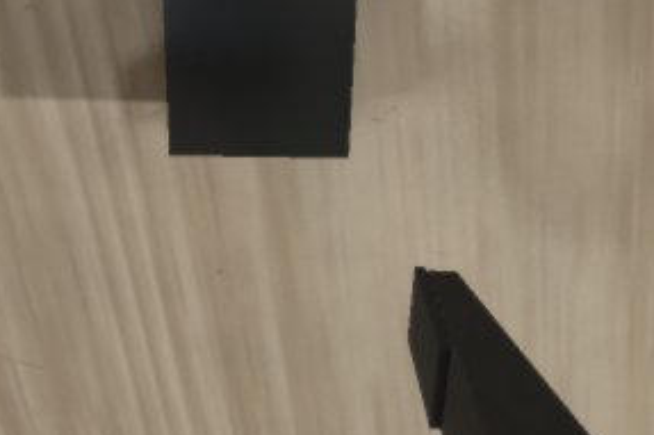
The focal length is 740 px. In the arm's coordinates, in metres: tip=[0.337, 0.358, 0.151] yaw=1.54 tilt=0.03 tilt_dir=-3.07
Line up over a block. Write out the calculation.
Block: at (258, 53)
Going straight down, the gripper lands at: (188, 126)
Offset right in the image ~ 0.021 m
Offset up in the image ~ 0.031 m
Image right, in the arm's axes = (cos(yaw), sin(yaw)) = (cos(1.54), sin(1.54)) = (0.031, 1.000)
Image up, in the arm's axes = (-sin(yaw), cos(yaw)) = (-1.000, 0.031)
Move = offset right * image right + offset up * image up = 0.021 * (0.031, 1.000) + 0.031 * (-1.000, 0.031) = (-0.030, 0.022) m
Target = tip + move = (0.337, 0.358) + (-0.030, 0.022) = (0.307, 0.380) m
Length of the move = sqrt((-0.030)**2 + 0.022**2) = 0.037 m
Lined up to begin with (within 0.02 m)? 0.037 >= 0.02, so no
